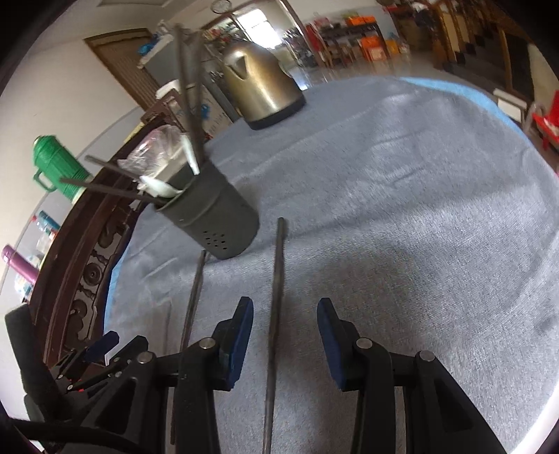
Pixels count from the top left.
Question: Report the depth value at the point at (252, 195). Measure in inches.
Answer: 11.5 inches

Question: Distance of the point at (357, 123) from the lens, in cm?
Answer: 28.1 centimeters

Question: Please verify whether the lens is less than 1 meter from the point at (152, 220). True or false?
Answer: true

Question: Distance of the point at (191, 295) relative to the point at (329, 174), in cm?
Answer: 21.8 centimeters

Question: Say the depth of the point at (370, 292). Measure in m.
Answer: 0.151 meters

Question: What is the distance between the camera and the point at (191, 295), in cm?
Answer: 23.3 centimeters

